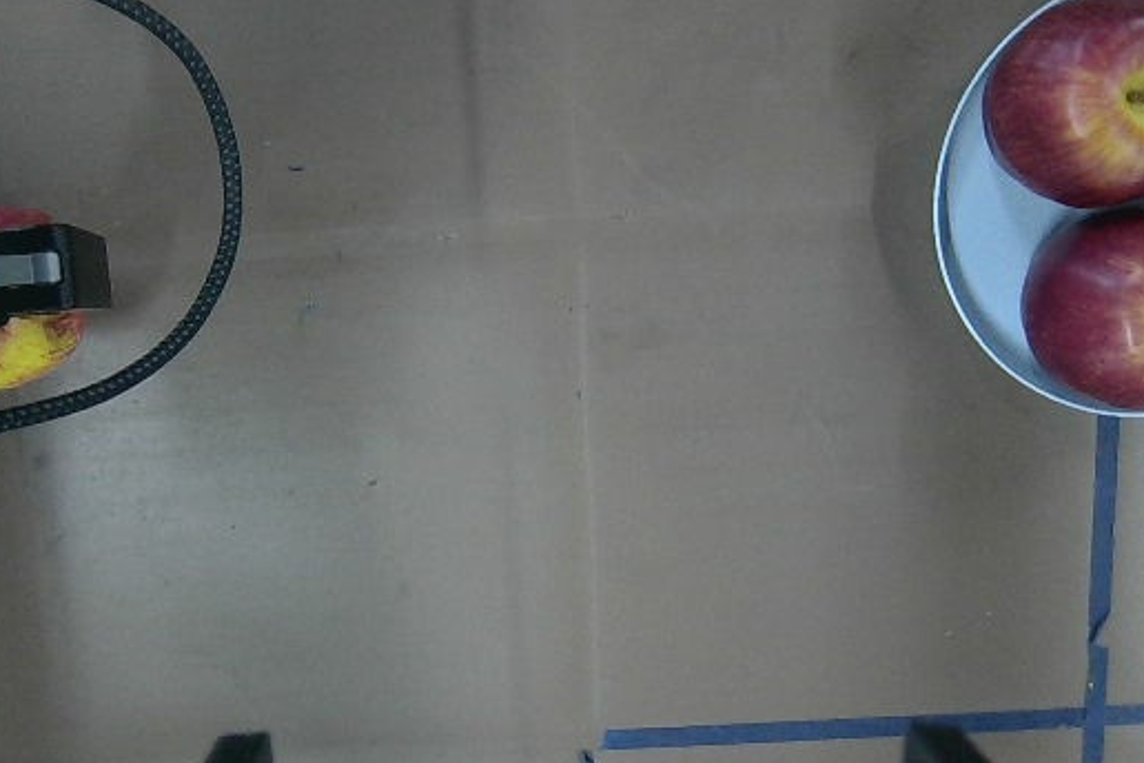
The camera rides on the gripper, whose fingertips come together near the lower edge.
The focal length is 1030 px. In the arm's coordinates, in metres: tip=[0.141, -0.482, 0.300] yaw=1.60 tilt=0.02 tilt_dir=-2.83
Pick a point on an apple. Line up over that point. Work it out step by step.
Apple: pixel (1100, 92)
Spot straight below the gripper: (541, 454)
Gap right in the picture ≈ 0.201 m
Gap up in the picture ≈ 0.138 m
Picture right, in the arm's axes = (cos(yaw), sin(yaw)) = (cos(1.60), sin(1.60)) = (-0.029, 1.000)
Picture up, in the arm's axes = (-sin(yaw), cos(yaw)) = (-1.000, -0.029)
Move = gap right × picture right + gap up × picture up = 0.201 × (-0.029, 1.000) + 0.138 × (-1.000, -0.029) = (-0.144, 0.197) m
Target = tip + move = (0.141, -0.482) + (-0.144, 0.197) = (-0.003, -0.285) m
Distance to move = √((-0.144)² + 0.197²) = 0.244 m
Lined up already (within 0.02 m)? 0.244 ≥ 0.02, so no
